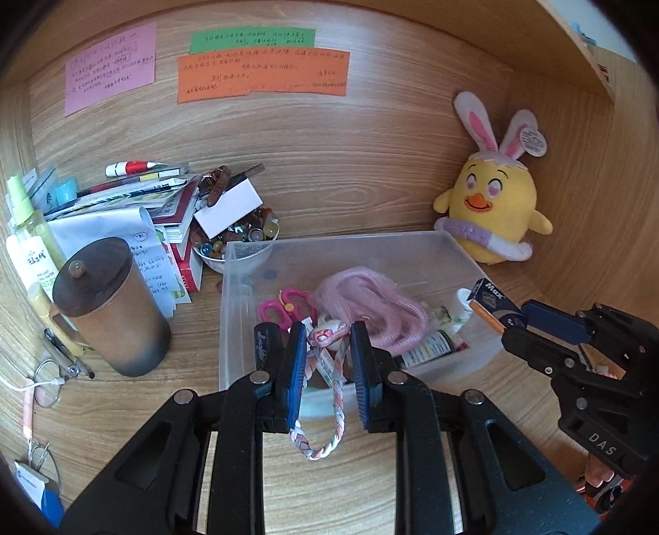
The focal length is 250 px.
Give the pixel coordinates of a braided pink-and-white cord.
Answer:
(338, 394)

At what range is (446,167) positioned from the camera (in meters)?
0.39

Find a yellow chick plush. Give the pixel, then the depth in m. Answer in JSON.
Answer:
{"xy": [494, 210], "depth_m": 0.298}

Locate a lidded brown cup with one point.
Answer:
(111, 304)

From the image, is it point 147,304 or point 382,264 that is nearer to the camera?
point 147,304

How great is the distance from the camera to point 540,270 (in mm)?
329

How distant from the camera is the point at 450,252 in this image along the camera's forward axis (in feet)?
0.93

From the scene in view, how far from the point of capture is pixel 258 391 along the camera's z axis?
74 millimetres

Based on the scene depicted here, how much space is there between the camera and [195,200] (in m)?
0.25

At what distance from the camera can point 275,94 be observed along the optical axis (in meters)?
0.25

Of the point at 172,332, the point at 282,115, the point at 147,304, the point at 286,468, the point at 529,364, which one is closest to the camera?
the point at 529,364

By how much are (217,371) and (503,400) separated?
0.973ft

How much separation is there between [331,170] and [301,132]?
7.2 cm

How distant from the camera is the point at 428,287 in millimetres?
318

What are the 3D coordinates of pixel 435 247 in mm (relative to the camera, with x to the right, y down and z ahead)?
(136, -23, 304)

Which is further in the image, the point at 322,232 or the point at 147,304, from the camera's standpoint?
the point at 322,232

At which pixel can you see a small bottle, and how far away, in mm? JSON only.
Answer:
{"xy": [431, 348], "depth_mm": 191}

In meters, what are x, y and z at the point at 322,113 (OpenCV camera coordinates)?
(-0.009, -0.195, 0.281)

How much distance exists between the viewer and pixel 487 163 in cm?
30.2

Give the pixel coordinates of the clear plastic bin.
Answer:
(419, 243)

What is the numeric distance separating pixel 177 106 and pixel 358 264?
29.5cm

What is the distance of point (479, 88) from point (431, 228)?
0.28 metres
